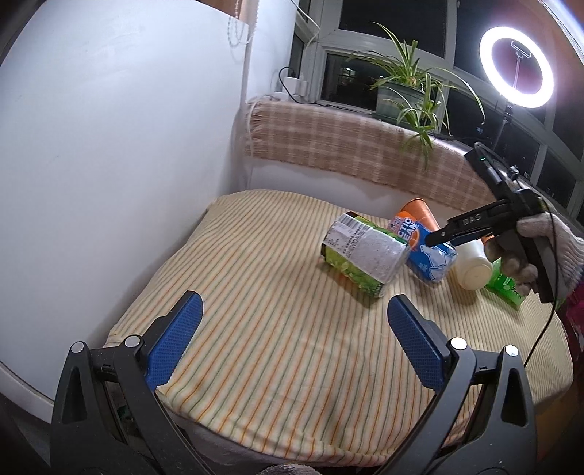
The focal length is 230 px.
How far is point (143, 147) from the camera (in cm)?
23.9
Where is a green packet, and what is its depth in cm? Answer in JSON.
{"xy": [369, 258], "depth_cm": 24.4}
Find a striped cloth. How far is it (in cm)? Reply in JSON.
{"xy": [295, 367], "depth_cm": 18.7}
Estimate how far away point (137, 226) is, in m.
0.269
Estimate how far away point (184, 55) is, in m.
0.232
